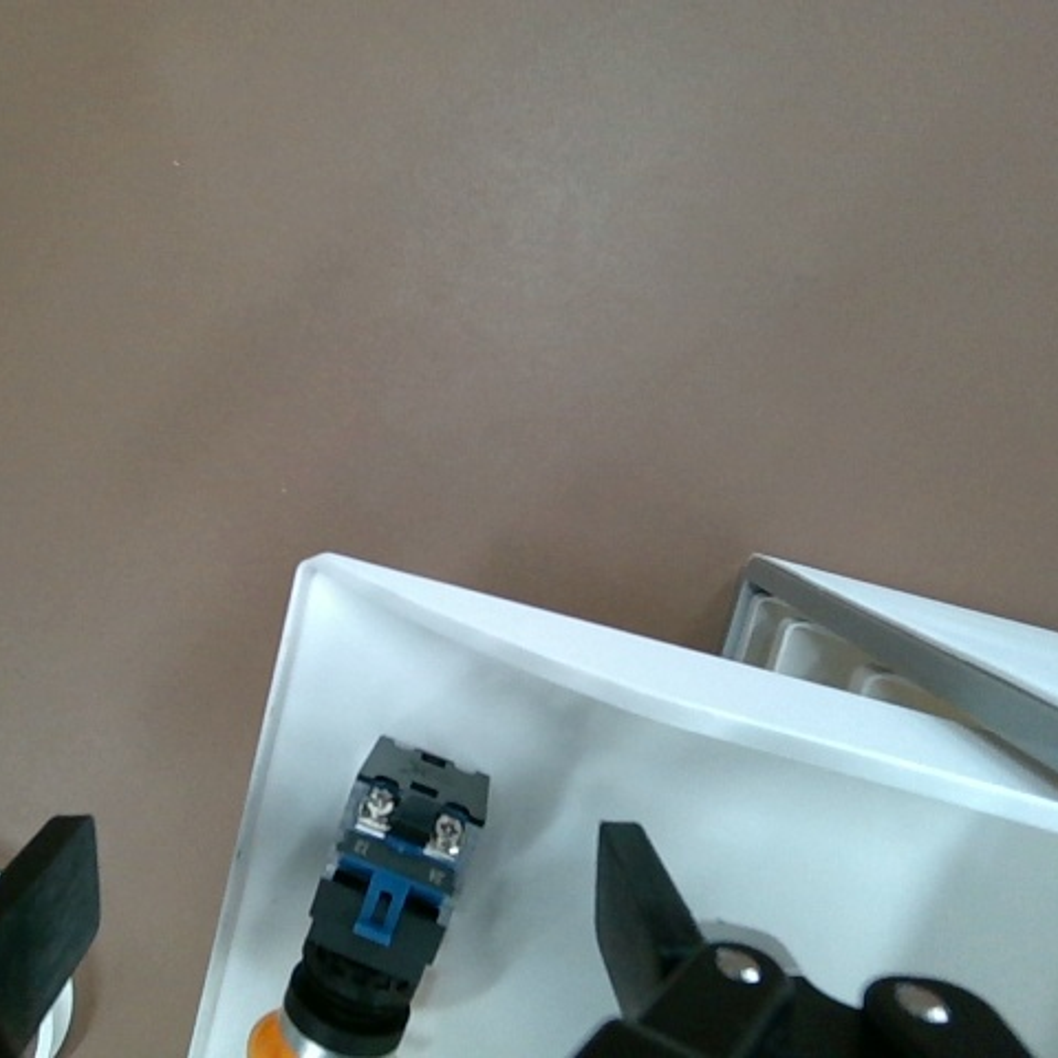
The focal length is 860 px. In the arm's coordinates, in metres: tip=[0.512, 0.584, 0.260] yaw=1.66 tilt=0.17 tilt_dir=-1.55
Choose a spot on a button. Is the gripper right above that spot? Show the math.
Button: pixel (400, 862)
Going straight down, the gripper lands at: (381, 788)
Offset right in the image ≈ 0.006 m
Offset up in the image ≈ -0.013 m
Image right, in the arm's axes = (cos(yaw), sin(yaw)) = (cos(1.66), sin(1.66)) = (-0.089, 0.996)
Image up, in the arm's axes = (-sin(yaw), cos(yaw)) = (-0.996, -0.089)
Move = offset right * image right + offset up * image up = 0.006 * (-0.089, 0.996) + (-0.013) * (-0.996, -0.089) = (0.012, 0.007) m
Goal = tip + move = (0.512, 0.584) + (0.012, 0.007) = (0.524, 0.591) m
Length of the move = sqrt(0.012^2 + 0.007^2) = 0.014 m
Lined up (within 0.02 m)? 0.014 < 0.02, so yes
